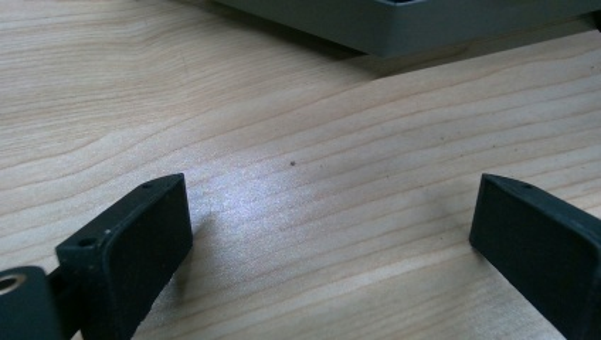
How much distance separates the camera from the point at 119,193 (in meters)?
0.128

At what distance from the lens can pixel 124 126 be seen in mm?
143

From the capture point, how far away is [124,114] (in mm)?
146

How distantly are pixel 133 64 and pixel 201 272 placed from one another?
0.384ft

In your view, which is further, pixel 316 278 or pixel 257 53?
pixel 257 53

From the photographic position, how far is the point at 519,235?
0.083m

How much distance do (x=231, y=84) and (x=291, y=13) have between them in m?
0.047

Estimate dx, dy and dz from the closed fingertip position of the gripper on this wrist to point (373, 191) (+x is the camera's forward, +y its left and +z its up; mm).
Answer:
(26, -23, -3)

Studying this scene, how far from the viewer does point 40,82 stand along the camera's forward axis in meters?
0.149

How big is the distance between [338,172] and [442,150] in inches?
2.13

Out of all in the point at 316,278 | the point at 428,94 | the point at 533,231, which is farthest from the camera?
the point at 428,94

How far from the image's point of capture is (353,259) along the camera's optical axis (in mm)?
122

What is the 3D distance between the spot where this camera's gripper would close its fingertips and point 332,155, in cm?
3.6

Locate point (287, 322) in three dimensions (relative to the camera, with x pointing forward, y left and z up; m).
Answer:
(0.111, 0.004, -0.056)

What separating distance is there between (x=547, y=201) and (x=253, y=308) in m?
0.098

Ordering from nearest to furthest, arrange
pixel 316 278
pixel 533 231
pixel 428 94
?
pixel 533 231 → pixel 316 278 → pixel 428 94

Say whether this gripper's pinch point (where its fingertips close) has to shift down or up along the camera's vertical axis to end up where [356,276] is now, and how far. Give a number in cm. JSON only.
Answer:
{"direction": "down", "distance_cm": 3.6}

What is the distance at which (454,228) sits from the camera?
0.444ft

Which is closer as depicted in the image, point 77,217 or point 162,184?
point 162,184

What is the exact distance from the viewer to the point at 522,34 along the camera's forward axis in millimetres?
181

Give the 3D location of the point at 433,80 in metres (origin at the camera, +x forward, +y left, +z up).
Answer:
(0.168, -0.074, 0.049)

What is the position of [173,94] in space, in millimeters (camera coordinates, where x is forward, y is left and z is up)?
(155, 64, 38)

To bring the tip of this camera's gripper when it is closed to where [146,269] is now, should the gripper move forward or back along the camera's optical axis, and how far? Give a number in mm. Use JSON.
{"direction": "back", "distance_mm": 40}

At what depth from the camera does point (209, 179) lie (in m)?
0.134

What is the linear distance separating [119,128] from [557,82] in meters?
0.230

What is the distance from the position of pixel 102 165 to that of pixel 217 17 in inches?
4.34
